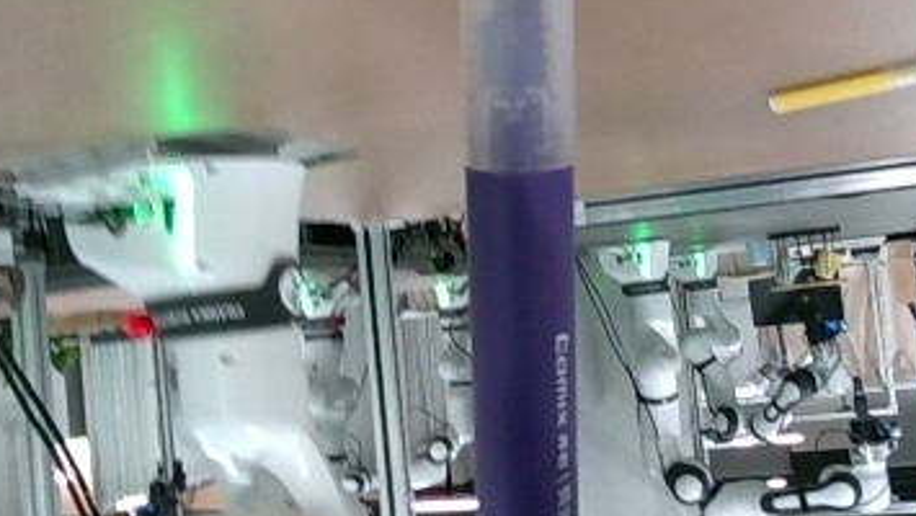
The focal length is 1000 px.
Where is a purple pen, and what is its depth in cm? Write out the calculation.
Pixel: (525, 393)
Opposite edges: (473, 345), (574, 345)
Size in pixels = 574 − 473 = 101 px
Real size ≈ 1.4 cm
Distance from the camera = focal length × real size / size in pixels = 1000 × 1.4 / 101 = 13.9 cm
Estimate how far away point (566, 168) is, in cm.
13.8
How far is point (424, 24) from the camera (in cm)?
50.2
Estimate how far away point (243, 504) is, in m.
0.853
